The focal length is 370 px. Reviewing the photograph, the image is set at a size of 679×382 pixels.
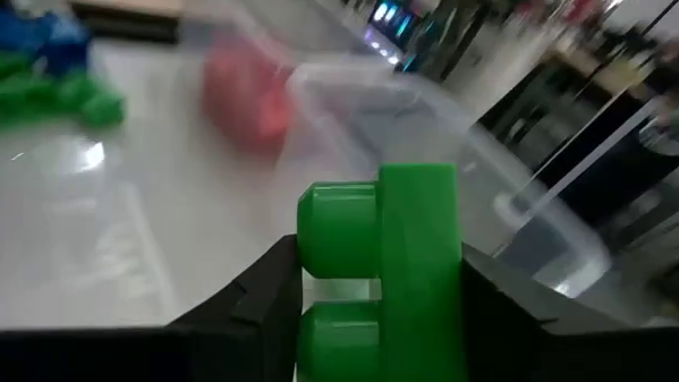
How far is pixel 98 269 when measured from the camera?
10.94 inches

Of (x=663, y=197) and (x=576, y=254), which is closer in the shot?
(x=576, y=254)

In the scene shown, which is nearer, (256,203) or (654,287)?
(256,203)

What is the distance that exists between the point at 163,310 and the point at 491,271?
0.889 ft

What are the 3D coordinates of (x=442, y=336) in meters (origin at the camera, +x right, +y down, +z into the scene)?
(0.023, 0.032, 0.082)

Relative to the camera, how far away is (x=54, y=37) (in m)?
0.372

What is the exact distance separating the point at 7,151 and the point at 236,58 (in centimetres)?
23.1

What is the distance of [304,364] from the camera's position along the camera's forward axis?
84 mm

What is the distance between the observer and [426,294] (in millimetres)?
85

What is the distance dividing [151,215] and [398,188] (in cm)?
30.3

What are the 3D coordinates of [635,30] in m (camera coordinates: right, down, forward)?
(2.015, -1.096, 2.554)

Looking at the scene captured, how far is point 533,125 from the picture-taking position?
9.909 ft

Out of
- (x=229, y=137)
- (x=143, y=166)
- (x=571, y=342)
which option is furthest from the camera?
(x=229, y=137)

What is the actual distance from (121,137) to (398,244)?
1.263 ft

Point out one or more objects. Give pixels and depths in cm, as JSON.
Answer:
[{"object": "green block", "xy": [382, 278], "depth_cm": 8.7}]

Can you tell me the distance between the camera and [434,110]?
0.398 m

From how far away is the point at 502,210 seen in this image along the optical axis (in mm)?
355

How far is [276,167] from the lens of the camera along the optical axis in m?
0.444
